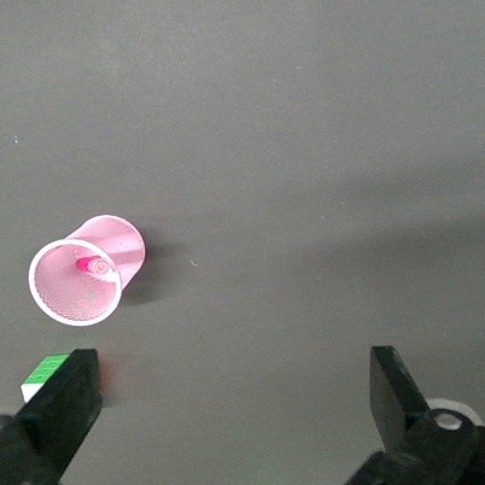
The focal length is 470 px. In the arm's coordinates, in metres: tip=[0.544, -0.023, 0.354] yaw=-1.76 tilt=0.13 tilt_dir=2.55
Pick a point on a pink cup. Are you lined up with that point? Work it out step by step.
Pink cup: pixel (81, 273)
Spot straight below the gripper: (272, 189)
Error right in the image: about -0.215 m
Error up in the image: about -0.089 m
Image right, in the arm's axes = (cos(yaw), sin(yaw)) = (cos(-1.76), sin(-1.76)) = (-0.188, -0.982)
Image up, in the arm's axes = (-sin(yaw), cos(yaw)) = (0.982, -0.188)
Move = error right * image right + error up * image up = -0.215 * (-0.188, -0.982) + (-0.089) * (0.982, -0.188) = (-0.047, 0.228) m
Goal = tip + move = (0.544, -0.023) + (-0.047, 0.228) = (0.497, 0.205) m
Distance to move = sqrt((-0.047)^2 + 0.228^2) = 0.233 m
Lined up (within 0.02 m)? 0.233 >= 0.02, so no
